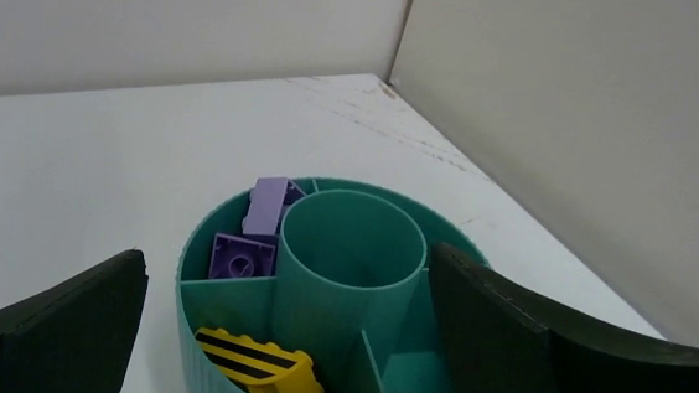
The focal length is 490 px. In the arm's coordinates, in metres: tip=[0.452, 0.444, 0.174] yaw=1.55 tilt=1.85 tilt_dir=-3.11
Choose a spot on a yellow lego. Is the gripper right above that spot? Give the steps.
Yellow lego: at (275, 376)
Going straight down, the gripper lands at: (264, 386)
Gap right in the image ≈ 0.004 m
Gap up in the image ≈ 0.002 m
Image right, in the arm's axes = (cos(yaw), sin(yaw)) = (cos(1.55), sin(1.55)) = (0.021, 1.000)
Image up, in the arm's axes = (-sin(yaw), cos(yaw)) = (-1.000, 0.021)
Move = gap right * image right + gap up * image up = 0.004 * (0.021, 1.000) + 0.002 * (-1.000, 0.021) = (-0.002, 0.004) m
Goal = tip + move = (0.452, 0.444) + (-0.002, 0.004) = (0.450, 0.448) m
Length of the move = sqrt((-0.002)^2 + 0.004^2) = 0.004 m
Lined up (within 0.02 m)? 0.004 < 0.02, so yes
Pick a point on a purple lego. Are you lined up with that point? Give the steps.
Purple lego: at (273, 194)
Going straight down, the gripper lands at: (264, 386)
Gap right in the image ≈ -0.004 m
Gap up in the image ≈ 0.093 m
Image right, in the arm's axes = (cos(yaw), sin(yaw)) = (cos(1.55), sin(1.55)) = (0.021, 1.000)
Image up, in the arm's axes = (-sin(yaw), cos(yaw)) = (-1.000, 0.021)
Move = gap right * image right + gap up * image up = -0.004 * (0.021, 1.000) + 0.093 * (-1.000, 0.021) = (-0.093, -0.002) m
Goal = tip + move = (0.452, 0.444) + (-0.093, -0.002) = (0.359, 0.442) m
Length of the move = sqrt((-0.093)^2 + (-0.002)^2) = 0.093 m
Lined up (within 0.02 m)? 0.093 >= 0.02, so no
